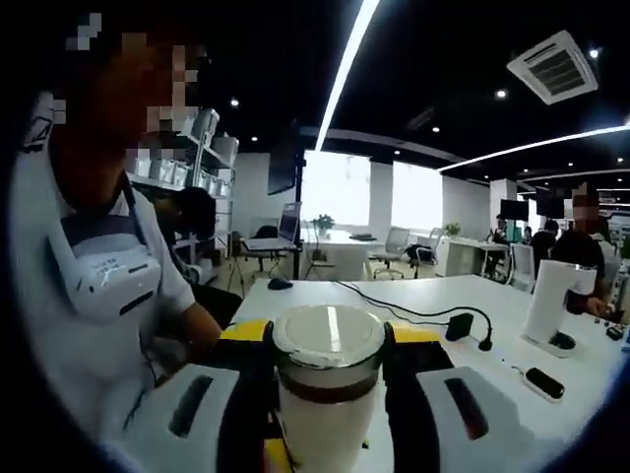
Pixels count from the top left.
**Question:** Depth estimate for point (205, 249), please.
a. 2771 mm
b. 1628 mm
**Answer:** a

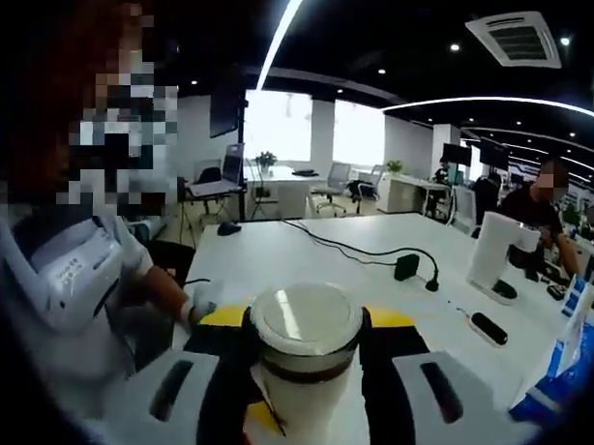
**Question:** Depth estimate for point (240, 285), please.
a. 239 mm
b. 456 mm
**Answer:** b

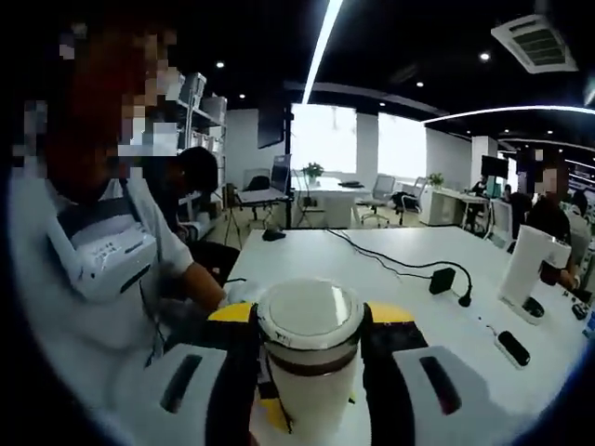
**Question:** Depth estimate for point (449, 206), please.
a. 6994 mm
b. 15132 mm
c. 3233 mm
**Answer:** c

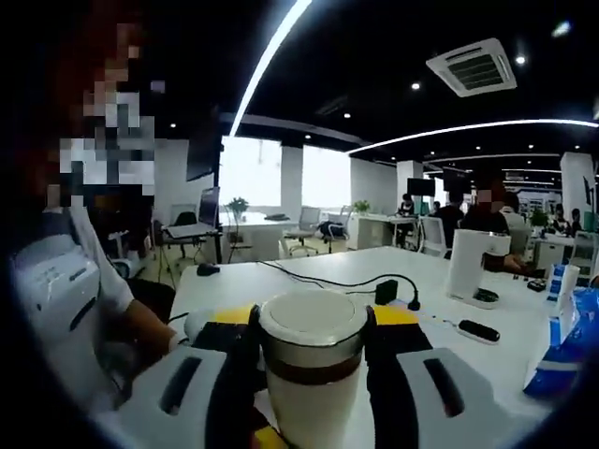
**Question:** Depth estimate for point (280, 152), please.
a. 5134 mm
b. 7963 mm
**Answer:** a

